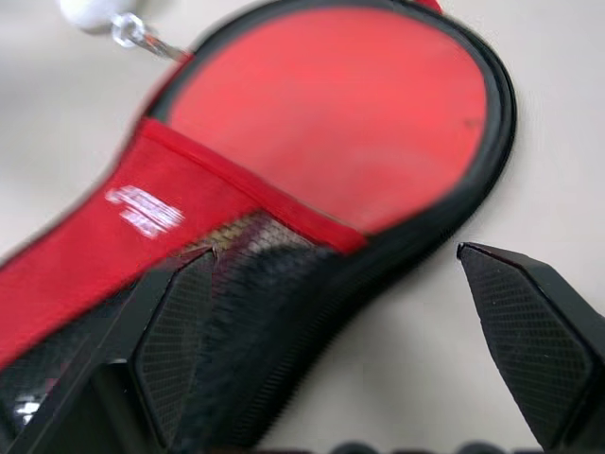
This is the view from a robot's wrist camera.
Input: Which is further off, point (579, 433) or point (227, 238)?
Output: Point (227, 238)
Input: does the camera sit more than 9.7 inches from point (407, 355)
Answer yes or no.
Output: No
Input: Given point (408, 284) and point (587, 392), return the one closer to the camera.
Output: Point (587, 392)
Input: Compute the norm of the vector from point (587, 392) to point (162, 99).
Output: 8 inches
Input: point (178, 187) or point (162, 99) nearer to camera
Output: Point (178, 187)
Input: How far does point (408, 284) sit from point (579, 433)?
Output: 4 inches
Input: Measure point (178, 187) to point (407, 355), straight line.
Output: 5 inches
